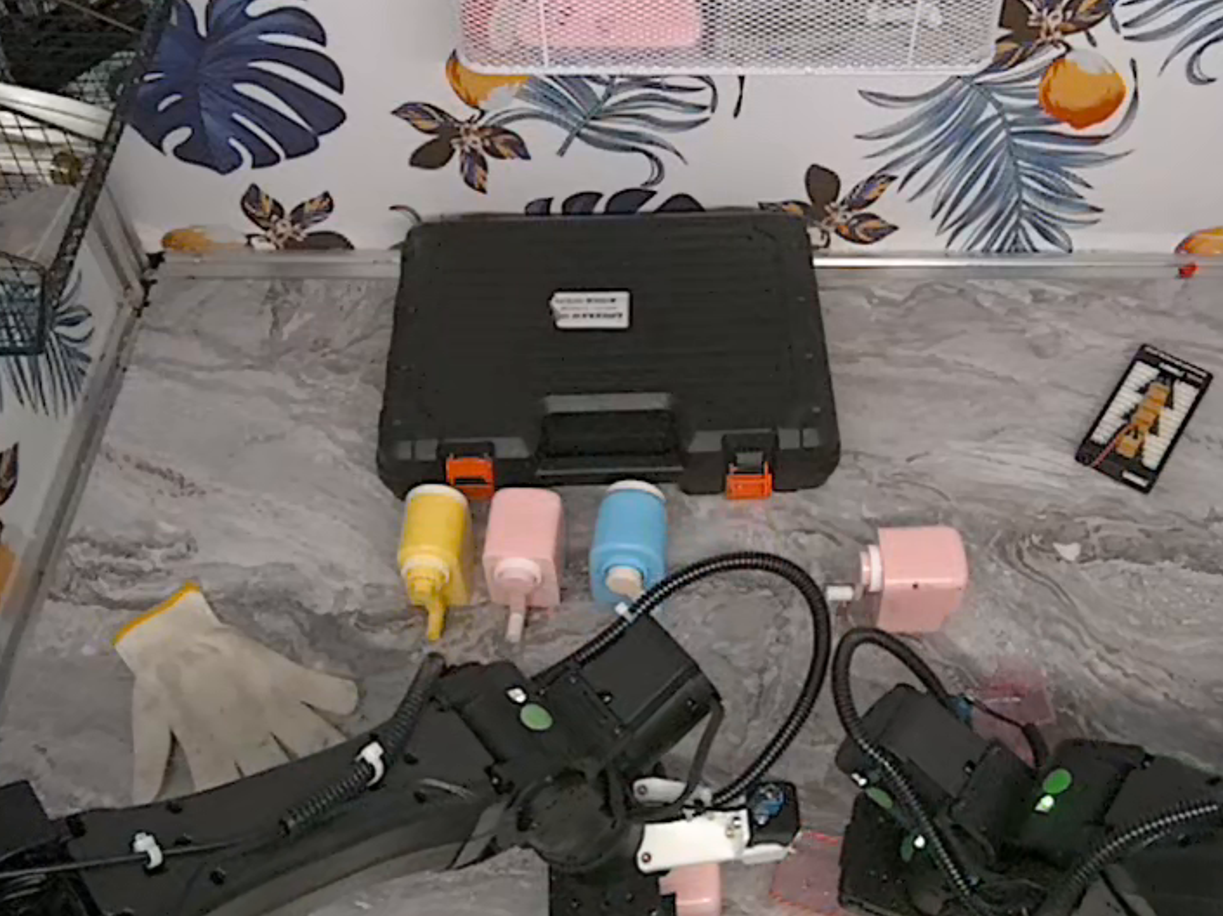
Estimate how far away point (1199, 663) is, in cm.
99.0
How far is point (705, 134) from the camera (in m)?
1.167
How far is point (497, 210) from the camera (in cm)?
124.7
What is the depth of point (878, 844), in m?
0.776
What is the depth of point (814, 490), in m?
1.063
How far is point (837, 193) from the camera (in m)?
1.226
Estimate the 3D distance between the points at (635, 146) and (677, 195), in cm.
7.0
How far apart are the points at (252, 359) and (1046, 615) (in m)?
0.723
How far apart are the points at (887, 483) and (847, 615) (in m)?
0.135
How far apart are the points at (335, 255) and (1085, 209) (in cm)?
73.8
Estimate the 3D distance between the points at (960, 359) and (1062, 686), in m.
0.327
